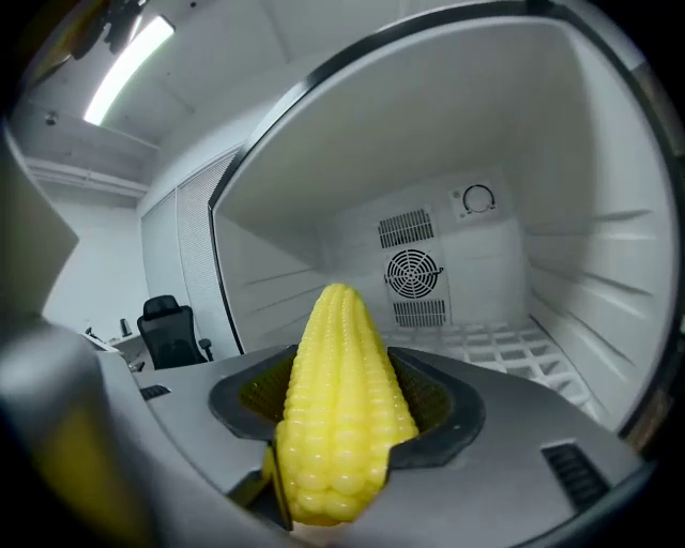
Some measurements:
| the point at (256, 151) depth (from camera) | 0.102 meters |
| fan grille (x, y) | (412, 273) |
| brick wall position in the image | No brick wall in view |
